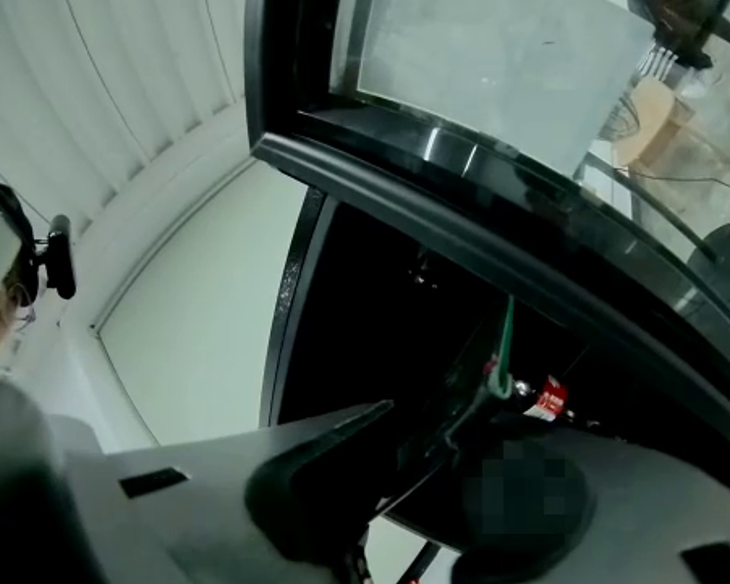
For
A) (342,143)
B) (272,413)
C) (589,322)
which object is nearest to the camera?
(589,322)

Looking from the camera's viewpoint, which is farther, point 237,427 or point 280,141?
point 237,427

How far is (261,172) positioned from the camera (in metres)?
1.42

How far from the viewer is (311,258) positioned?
193mm

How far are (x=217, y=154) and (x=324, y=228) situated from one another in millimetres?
1631

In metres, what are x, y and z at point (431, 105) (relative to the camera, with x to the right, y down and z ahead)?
(0.022, -0.072, 0.076)

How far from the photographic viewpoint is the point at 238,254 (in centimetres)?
117.9

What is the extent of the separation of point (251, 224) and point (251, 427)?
3.100 ft

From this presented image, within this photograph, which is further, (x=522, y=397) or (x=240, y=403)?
(x=240, y=403)

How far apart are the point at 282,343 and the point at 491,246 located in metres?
0.22

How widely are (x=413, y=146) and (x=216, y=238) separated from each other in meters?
1.43

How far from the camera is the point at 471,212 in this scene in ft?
0.24

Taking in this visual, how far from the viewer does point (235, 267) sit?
3.775 ft

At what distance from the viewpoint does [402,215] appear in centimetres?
8.5

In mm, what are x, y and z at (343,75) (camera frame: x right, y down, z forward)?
(-15, -98, 90)

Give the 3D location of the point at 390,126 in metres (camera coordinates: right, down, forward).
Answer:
(0.008, -0.066, 0.086)

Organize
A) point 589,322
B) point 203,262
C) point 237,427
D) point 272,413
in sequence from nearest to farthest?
1. point 589,322
2. point 272,413
3. point 237,427
4. point 203,262

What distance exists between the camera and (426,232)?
8.2 cm

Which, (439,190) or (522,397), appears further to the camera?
(522,397)

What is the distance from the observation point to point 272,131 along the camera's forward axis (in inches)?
4.11

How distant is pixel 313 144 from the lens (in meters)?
0.10

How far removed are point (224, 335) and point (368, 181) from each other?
1.15 metres

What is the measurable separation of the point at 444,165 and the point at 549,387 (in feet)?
0.80
